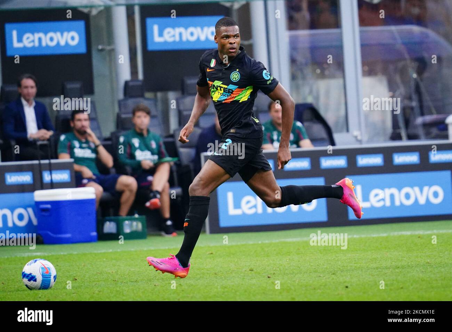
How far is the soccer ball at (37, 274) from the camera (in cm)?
608.6
